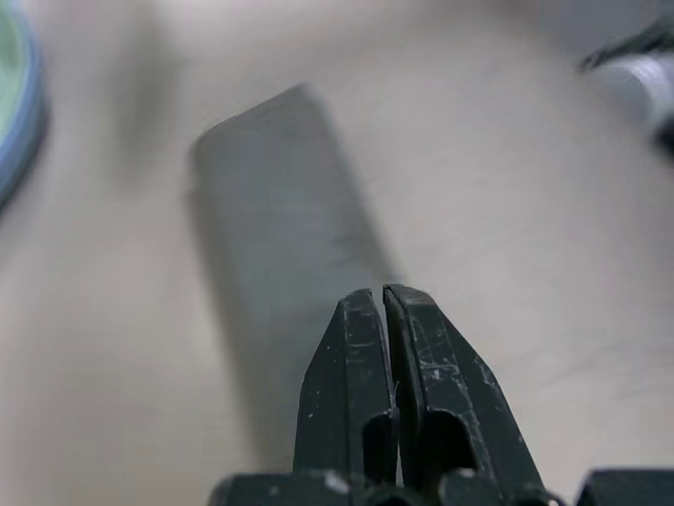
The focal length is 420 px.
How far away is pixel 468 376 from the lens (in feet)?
0.214

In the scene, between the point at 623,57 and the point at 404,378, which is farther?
the point at 623,57

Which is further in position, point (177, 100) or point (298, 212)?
point (177, 100)

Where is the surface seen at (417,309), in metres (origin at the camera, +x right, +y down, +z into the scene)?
(0.016, 0.010, 0.080)

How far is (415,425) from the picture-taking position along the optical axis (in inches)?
2.48

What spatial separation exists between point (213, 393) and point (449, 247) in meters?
0.100

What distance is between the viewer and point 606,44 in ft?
0.592

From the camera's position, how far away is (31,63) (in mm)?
194

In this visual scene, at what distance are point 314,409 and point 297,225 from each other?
9.0 centimetres

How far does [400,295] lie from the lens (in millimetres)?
86

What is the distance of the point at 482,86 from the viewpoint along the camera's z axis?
0.182 meters

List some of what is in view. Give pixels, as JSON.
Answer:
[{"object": "grey case", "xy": [284, 211]}]

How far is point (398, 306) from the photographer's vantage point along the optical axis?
0.083 metres

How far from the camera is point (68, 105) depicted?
0.204 m

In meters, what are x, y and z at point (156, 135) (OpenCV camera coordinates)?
(-0.082, -0.055, 0.188)

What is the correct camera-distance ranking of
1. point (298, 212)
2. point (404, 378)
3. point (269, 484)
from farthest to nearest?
point (298, 212) → point (404, 378) → point (269, 484)

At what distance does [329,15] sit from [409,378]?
19.7 cm

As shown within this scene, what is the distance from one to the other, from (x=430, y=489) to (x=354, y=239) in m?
0.087
